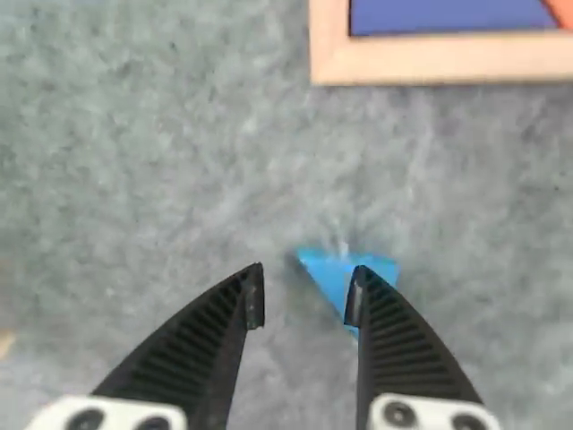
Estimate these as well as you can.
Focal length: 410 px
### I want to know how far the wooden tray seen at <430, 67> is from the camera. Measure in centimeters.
roughly 10.6 cm

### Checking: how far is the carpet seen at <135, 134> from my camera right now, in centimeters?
roughly 12.3 cm

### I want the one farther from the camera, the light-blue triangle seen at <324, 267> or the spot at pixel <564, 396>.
the spot at pixel <564, 396>

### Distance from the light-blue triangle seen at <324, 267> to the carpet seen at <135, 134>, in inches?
roughly 2.9 in

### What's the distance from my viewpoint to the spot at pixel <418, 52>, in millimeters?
roughly 104 mm

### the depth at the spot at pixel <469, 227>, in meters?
roughly 0.134 m

